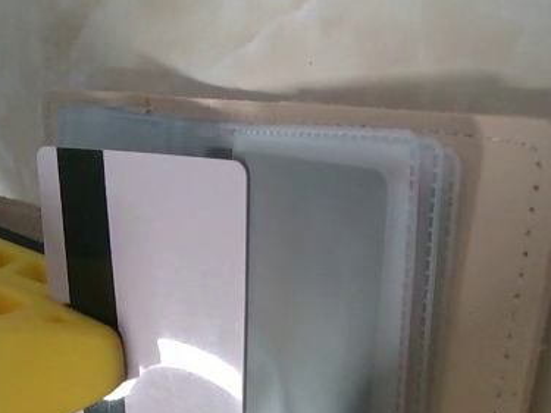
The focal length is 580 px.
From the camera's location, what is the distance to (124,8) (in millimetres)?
162

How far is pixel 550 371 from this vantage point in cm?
7.9

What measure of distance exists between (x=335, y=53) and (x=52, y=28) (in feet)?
0.415

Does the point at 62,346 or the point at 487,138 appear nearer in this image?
the point at 487,138

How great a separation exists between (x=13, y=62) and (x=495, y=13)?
193 mm

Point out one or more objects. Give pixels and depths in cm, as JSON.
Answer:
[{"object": "card", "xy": [177, 299], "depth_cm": 12.3}]

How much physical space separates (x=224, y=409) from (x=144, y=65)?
9.0cm

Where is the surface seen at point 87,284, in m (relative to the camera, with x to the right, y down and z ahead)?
(-0.044, 0.018, 0.137)

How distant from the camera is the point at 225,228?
11.2 centimetres

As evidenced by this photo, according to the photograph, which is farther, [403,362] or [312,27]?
[312,27]

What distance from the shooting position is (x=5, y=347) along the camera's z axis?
0.401 feet

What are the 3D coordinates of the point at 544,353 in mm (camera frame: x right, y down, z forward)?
(39, 21, 80)

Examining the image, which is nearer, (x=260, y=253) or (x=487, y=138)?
(x=487, y=138)

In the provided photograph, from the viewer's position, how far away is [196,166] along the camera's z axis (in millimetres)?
114

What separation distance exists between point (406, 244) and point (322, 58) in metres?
0.043

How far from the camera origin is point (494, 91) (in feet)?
0.275

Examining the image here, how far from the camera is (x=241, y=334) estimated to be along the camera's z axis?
0.112m

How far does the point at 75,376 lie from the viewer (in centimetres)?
13.2
